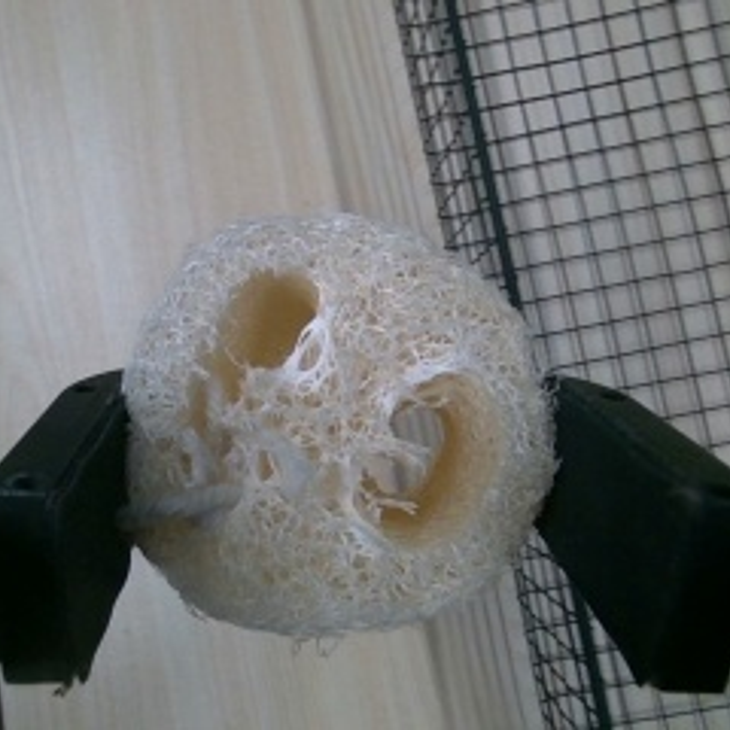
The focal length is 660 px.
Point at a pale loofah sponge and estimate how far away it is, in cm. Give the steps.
Location: (320, 524)
Endpoints: (132, 425), (549, 425)
Apparent size = 549 - 132 = 417 px
True size ≈ 5.6 cm
Distance = focal length * true size / apparent size = 660 * 5.6 / 417 = 8.9 cm
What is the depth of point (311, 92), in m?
0.262
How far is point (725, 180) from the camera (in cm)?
24.8
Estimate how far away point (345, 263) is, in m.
0.086
